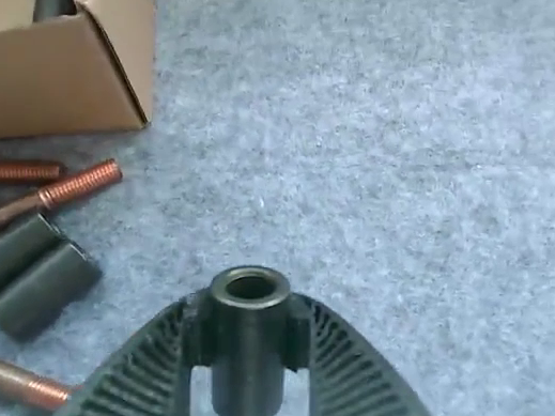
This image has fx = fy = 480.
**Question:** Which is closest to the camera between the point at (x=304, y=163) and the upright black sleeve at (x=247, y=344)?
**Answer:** upright black sleeve at (x=247, y=344)

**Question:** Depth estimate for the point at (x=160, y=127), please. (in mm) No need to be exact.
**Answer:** 209

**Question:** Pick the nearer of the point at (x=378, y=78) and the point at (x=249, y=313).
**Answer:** point at (x=249, y=313)

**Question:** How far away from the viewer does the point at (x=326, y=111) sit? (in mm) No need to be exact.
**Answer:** 206

